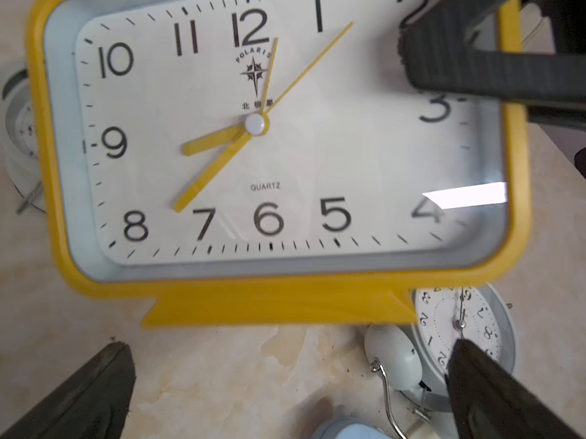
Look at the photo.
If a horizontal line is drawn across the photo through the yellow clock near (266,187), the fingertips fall below it.
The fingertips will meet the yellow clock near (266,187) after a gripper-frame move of 0.7cm left, 3.2cm up and 4.1cm forward.
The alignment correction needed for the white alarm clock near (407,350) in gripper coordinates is 9.1cm right and 13.3cm down.
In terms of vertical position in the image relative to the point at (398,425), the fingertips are further up.
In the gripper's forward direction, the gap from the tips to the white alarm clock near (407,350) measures 10.2cm.
